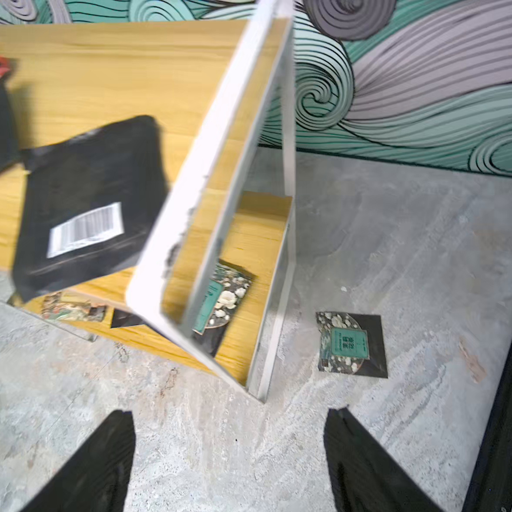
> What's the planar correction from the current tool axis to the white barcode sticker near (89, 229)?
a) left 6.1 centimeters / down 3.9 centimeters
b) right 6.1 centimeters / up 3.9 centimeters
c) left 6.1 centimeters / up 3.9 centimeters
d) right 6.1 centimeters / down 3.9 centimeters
c
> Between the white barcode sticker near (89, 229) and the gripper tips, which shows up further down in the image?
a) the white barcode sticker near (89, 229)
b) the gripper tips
b
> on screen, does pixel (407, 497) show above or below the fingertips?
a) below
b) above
a
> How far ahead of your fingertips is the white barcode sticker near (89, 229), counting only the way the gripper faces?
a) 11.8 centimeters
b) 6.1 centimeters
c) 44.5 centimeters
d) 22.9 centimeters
b
